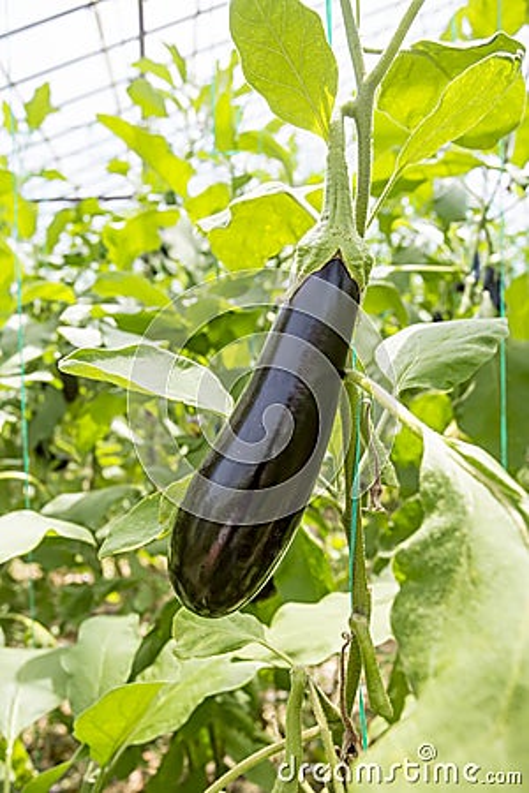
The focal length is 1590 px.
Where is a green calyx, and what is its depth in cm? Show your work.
Pixel: (335, 221)
Edges: (337, 118), (360, 289)
Span in pixels = √((360 - 337)² + (289 - 118)²) = 173 px
Actual span ≈ 8.7 cm
Distance = focal length · actual span / span in pixels = 1590 · 8.7 / 173 = 80.0 cm
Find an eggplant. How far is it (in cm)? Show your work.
Pixel: (265, 452)
Edges: (198, 614), (342, 265)
Span in pixels = √((342 - 198)² + (614 - 265)²) = 378 px
Actual span ≈ 18.3 cm
Distance = focal length · actual span / span in pixels = 1590 · 18.3 / 378 = 77.0 cm
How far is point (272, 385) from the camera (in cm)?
76.7
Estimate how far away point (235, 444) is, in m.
0.762
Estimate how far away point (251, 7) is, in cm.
86.2
